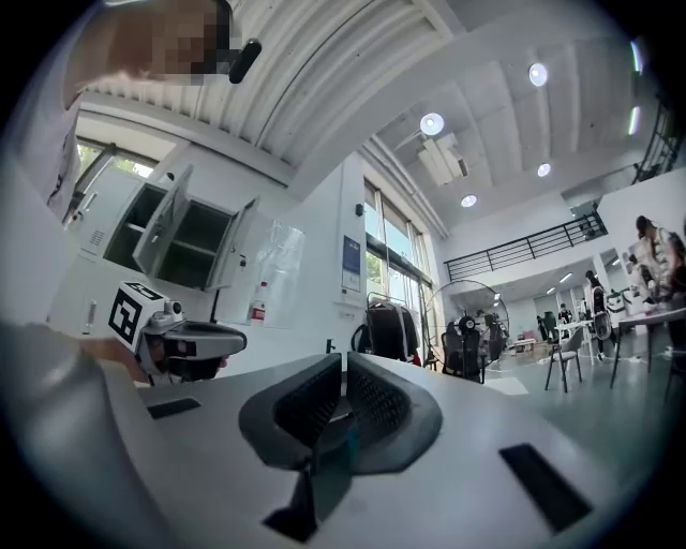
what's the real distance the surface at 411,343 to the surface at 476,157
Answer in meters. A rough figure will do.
5.1 meters

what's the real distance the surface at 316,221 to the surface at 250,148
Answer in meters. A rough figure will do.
1.0 meters

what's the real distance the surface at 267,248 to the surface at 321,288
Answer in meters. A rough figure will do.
0.7 meters

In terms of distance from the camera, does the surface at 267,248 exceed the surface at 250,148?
no

